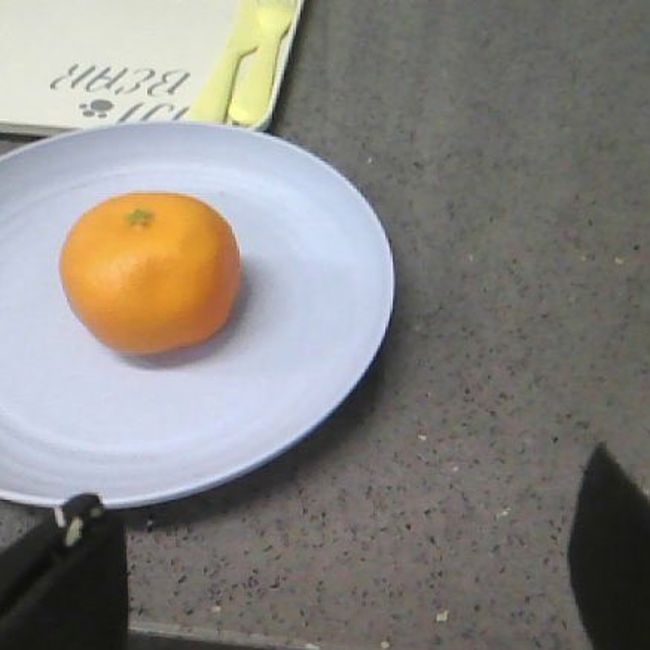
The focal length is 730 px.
**Question:** How wide is the orange where the fingers would close on it? I need it in cm.
**Answer:** Looks like 7.4 centimeters.

**Question:** How far does the camera sit from the orange? I need it in cm.
**Answer:** Approximately 29.8 centimeters.

